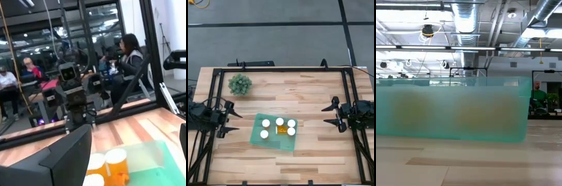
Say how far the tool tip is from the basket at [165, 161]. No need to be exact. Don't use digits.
Thirty-four centimetres
